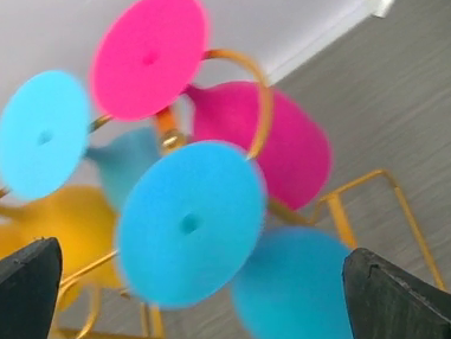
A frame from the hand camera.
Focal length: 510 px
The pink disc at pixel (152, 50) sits 26.8 cm from the camera.
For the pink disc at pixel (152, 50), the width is 7.3 cm.
